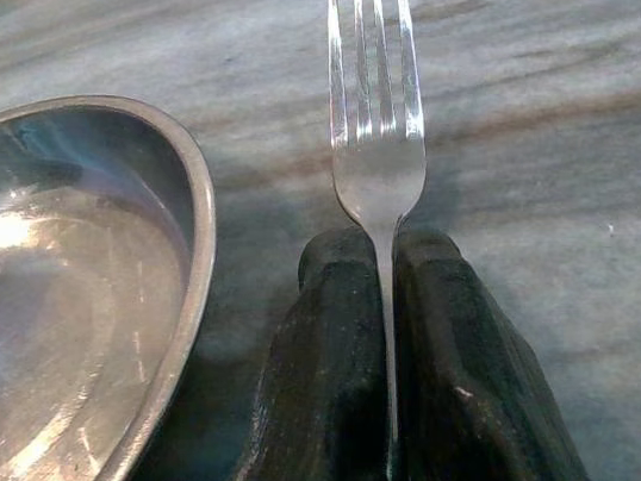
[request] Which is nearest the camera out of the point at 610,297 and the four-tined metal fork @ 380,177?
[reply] The point at 610,297 is nearer.
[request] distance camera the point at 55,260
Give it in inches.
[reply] Around 5.5 inches.
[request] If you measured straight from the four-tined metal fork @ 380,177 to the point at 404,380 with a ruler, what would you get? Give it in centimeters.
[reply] About 6.2 centimeters apart.
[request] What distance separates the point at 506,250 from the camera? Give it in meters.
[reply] That's 0.104 meters.
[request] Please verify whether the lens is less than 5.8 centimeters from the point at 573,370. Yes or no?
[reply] no
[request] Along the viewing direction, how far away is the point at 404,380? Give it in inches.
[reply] Maybe 2.8 inches.
